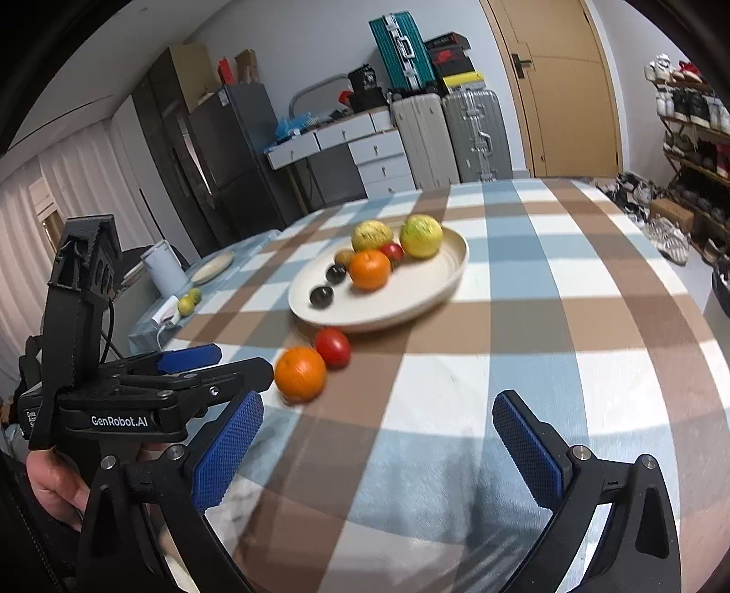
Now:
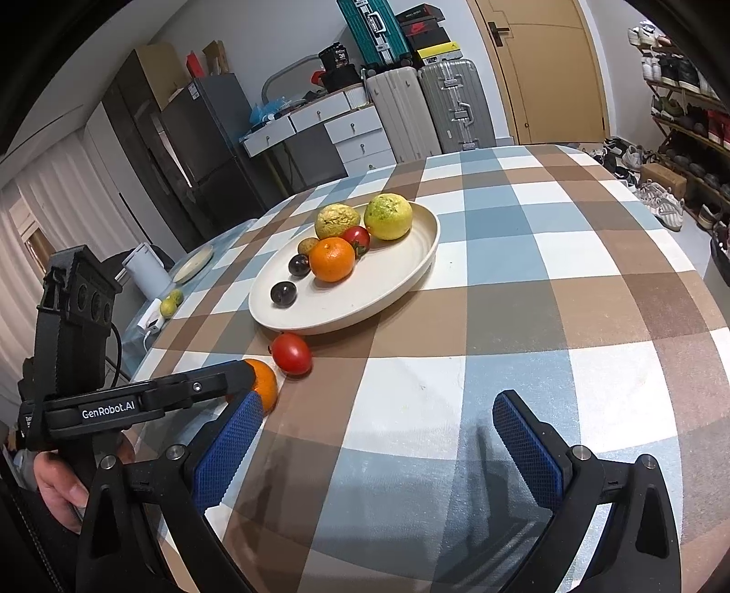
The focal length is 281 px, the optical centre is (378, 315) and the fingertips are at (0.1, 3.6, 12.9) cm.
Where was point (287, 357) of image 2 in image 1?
[330, 349]
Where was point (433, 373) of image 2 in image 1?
[463, 369]
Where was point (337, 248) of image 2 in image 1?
[377, 259]
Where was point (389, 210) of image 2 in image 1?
[424, 230]
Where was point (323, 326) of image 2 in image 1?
[363, 325]
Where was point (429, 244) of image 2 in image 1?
[457, 263]
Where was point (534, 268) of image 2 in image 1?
[547, 288]
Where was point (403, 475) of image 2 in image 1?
[438, 452]
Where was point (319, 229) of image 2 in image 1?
[356, 242]
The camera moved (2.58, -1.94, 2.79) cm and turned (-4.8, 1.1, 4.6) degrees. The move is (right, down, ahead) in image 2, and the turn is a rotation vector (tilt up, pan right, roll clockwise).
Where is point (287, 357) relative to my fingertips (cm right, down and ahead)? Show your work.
Match in image 1: (330, 349)
Lens distortion: too large to triangulate
Estimated depth ≈ 19.8 cm
Right of the camera ≈ -6.7 cm
Down from the camera ≈ 3.1 cm
From the fingertips = (right, down, depth) − fingertips = (-6.7, 3.1, 19.8) − (0.1, 3.6, 12.9) = (-6.8, -0.5, 6.9) cm
Between the fingers? no
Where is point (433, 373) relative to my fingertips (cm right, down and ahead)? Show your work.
Match in image 1: (463, 369)
Lens distortion: small
Without the rotation = (463, 369) rotated by (4.8, -1.1, -4.6) degrees = (459, 338)
Shift in y = 338 − 373 = -35 px
Pixels from centre = 338 − 315 = 23 px
Depth = (focal length × move down − pixels from centre × move ahead) / shift = (281 × (-1.94) − 23 × 2.79) / (-35) = (-545.14 − 64.17) / (-35) = -609.31 / (-35) = 17.4 cm
Right of the camera ≈ 3.6 cm
Down from the camera ≈ 3.7 cm
From the fingertips = (right, down, depth) − fingertips = (3.6, 3.7, 17.4) − (0.1, 3.6, 12.9) = (3.5, 0.1, 4.5) cm
Between the fingers? no
